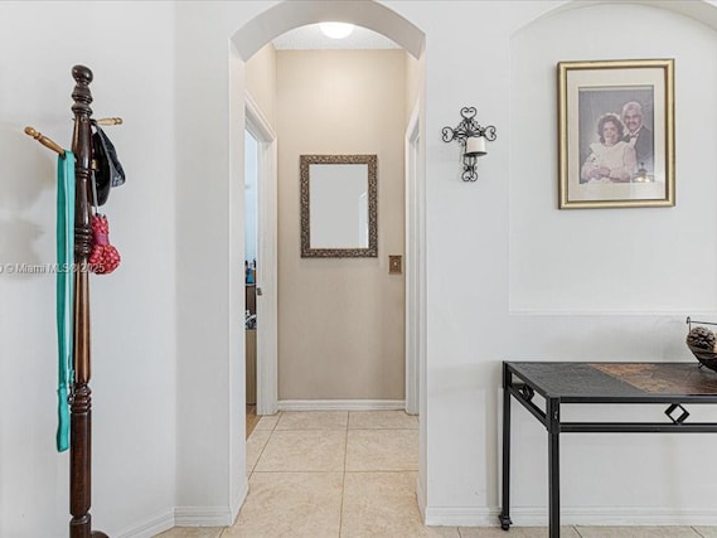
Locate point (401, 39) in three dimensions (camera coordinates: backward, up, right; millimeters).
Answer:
(-2209, 1130, 209)

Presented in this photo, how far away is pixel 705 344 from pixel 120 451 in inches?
92.6

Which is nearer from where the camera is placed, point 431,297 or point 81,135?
point 81,135

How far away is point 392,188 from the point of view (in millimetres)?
3478

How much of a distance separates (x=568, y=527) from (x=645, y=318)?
0.99m

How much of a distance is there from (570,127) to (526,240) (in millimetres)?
553

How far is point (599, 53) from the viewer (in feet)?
6.95

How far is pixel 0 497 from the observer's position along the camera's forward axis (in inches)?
56.3

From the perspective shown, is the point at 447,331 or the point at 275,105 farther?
the point at 275,105

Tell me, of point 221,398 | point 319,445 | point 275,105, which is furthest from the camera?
point 275,105

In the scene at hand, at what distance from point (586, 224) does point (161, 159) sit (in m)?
1.96

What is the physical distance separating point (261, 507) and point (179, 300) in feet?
3.50

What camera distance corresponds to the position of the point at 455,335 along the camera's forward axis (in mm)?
2033

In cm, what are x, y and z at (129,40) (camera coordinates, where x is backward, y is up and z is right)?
(-183, 95, -95)

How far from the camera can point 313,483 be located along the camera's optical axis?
2.37 meters

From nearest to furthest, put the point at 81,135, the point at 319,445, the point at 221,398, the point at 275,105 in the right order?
the point at 81,135 → the point at 221,398 → the point at 319,445 → the point at 275,105

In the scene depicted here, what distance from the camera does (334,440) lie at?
115 inches

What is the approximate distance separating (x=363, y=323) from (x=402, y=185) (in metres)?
1.11

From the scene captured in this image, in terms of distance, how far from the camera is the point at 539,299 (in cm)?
212

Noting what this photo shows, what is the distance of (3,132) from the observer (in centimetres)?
144

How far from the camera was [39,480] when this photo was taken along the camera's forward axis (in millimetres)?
1544

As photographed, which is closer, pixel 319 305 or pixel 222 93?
pixel 222 93

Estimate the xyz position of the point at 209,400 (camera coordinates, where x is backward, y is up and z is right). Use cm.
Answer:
(-200, -59, -67)
